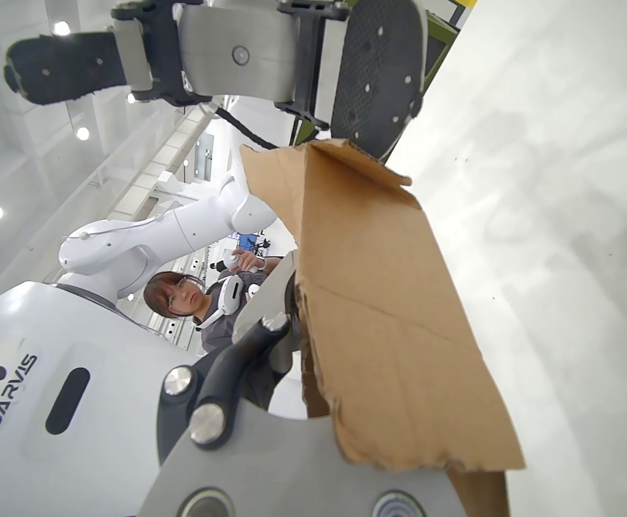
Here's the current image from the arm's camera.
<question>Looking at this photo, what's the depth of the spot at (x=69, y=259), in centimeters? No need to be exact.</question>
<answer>Its depth is about 38 centimeters.</answer>
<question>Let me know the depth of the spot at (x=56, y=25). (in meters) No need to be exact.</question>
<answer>The camera is 2.87 meters from the spot at (x=56, y=25).</answer>
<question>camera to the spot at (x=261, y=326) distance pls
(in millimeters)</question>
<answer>81 millimeters from the camera.</answer>
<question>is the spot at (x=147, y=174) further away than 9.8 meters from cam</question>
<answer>No.</answer>
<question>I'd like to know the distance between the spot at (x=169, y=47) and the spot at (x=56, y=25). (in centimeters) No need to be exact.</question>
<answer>Straight line: 548 centimeters.</answer>
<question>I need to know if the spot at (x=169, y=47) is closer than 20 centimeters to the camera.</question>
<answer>Yes.</answer>
